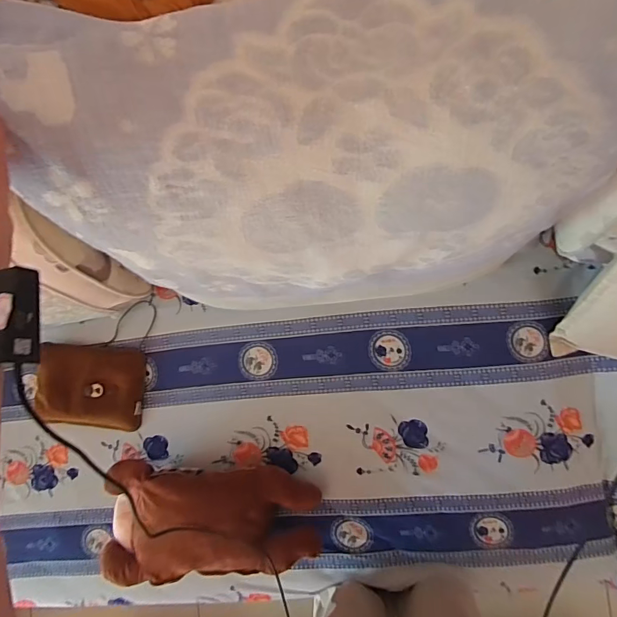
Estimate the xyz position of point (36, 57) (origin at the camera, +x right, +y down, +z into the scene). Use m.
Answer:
(-0.253, -0.233, 0.392)

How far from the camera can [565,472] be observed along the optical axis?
0.85 m

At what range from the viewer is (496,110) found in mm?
396

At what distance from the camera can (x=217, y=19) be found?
1.247 ft

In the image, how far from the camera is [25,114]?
15.68 inches

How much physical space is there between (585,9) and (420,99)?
0.473 feet

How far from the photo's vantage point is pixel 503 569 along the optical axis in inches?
33.73

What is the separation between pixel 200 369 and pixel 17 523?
0.52m

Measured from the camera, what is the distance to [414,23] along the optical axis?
14.74 inches

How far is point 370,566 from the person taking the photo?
34.54 inches

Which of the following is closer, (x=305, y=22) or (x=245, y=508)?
(x=305, y=22)

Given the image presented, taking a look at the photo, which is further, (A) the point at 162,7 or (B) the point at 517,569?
(B) the point at 517,569

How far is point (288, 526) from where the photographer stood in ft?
2.78

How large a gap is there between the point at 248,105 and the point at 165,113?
0.08m

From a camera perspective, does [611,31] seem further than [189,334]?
No

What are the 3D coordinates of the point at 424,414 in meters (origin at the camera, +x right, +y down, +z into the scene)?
(0.237, 0.216, 0.863)

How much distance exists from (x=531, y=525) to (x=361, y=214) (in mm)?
751

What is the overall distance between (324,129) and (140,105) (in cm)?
17.5

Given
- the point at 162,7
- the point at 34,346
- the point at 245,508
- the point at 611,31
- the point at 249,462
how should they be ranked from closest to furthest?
the point at 34,346
the point at 611,31
the point at 162,7
the point at 245,508
the point at 249,462

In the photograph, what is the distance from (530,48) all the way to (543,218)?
0.27 m

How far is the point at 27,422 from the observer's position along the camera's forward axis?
3.303 feet

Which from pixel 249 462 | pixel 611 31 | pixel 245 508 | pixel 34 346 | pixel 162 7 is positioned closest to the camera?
pixel 34 346

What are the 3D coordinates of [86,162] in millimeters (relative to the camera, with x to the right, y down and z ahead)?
(-221, -145, 419)
